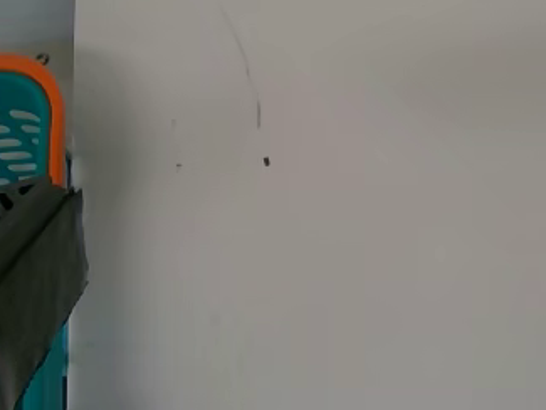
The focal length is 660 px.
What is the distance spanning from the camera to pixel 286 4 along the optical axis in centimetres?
48.1

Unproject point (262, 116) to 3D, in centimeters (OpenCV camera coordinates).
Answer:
(-0.6, -6.1, 45.3)

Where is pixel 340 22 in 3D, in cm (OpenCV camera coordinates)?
(4.9, -13.4, 47.2)

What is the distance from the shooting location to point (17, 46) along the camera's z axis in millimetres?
648

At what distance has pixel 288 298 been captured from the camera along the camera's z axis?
1.351 feet

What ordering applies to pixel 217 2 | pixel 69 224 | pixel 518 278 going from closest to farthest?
pixel 69 224 < pixel 518 278 < pixel 217 2

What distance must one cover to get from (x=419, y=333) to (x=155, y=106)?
0.764ft

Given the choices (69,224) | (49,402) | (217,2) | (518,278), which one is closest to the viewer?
(69,224)

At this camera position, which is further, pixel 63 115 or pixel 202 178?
pixel 202 178

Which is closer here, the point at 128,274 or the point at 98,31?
the point at 128,274

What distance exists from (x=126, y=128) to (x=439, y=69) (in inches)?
8.71

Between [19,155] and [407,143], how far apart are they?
29.7cm

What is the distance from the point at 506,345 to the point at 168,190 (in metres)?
0.234

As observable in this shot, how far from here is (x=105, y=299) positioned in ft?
1.389

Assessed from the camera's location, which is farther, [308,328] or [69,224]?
[308,328]

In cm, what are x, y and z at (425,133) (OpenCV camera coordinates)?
(10.4, -4.9, 43.8)

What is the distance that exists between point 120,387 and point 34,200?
31.7cm

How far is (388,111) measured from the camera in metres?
0.446

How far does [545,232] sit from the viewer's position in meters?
0.408

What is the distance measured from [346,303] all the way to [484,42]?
21.4cm

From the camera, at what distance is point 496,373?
1.261 ft

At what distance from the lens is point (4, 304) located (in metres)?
0.095

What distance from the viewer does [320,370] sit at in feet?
1.300
